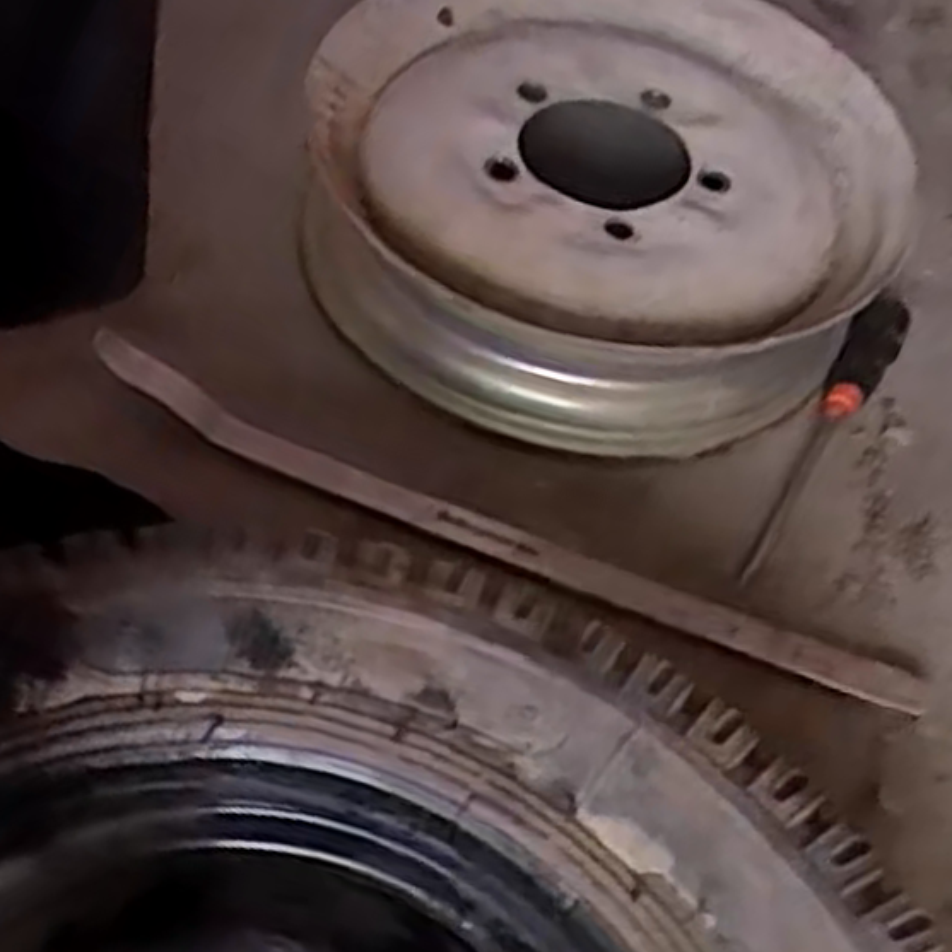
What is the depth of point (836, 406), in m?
0.73
